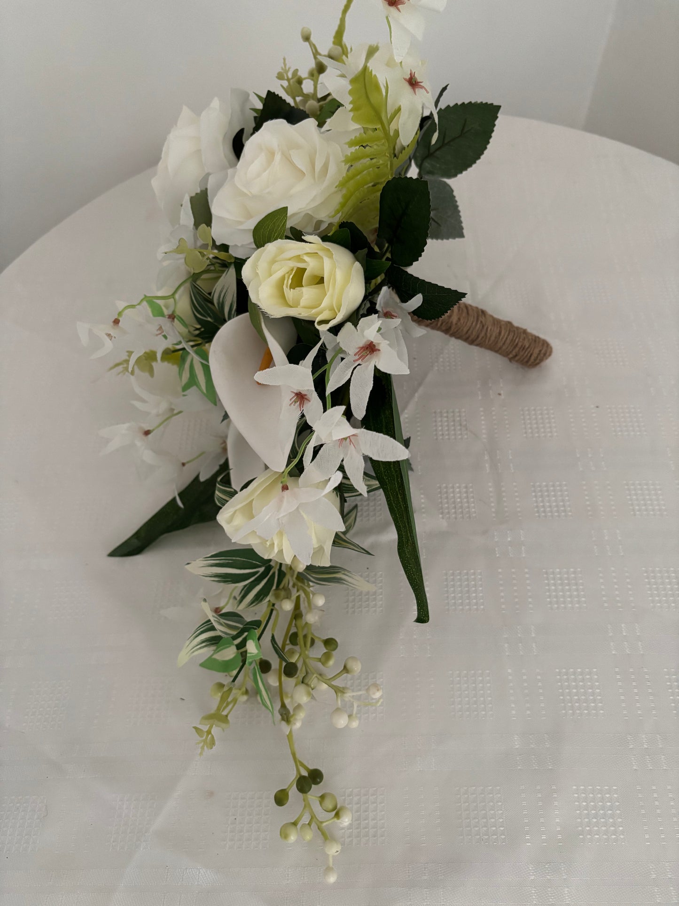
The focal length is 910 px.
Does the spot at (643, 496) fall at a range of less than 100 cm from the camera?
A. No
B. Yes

B

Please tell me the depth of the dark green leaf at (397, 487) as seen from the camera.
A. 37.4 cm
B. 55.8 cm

B

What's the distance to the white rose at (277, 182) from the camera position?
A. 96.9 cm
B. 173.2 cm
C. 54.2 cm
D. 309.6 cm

C

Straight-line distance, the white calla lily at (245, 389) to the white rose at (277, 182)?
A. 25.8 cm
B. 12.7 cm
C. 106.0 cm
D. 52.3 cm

B

